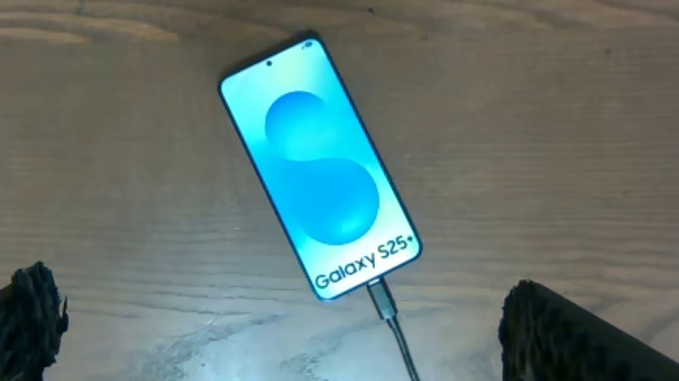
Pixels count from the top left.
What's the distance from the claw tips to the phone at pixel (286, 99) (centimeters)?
roughly 23.8 cm
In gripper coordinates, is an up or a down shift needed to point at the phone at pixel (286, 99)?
down
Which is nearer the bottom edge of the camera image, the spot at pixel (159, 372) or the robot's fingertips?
the spot at pixel (159, 372)
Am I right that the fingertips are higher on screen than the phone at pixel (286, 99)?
no
